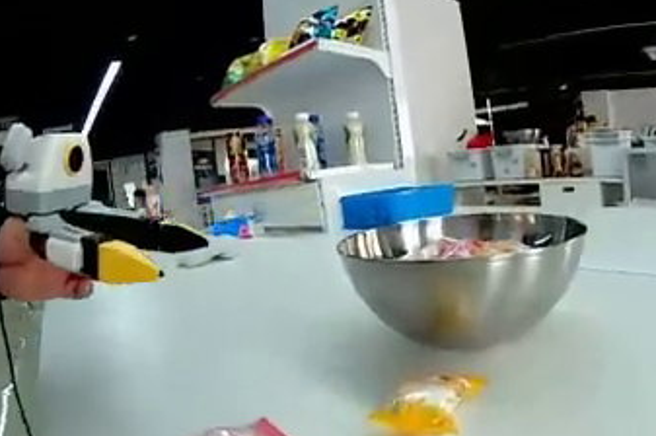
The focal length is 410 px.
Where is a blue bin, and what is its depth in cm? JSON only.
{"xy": [398, 201], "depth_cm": 100.0}
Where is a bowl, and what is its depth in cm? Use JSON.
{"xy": [460, 277], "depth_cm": 24.0}
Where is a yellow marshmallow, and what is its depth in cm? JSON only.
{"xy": [425, 407], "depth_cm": 21.5}
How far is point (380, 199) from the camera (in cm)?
100.7
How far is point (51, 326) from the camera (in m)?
0.493
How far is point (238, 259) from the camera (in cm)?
86.6
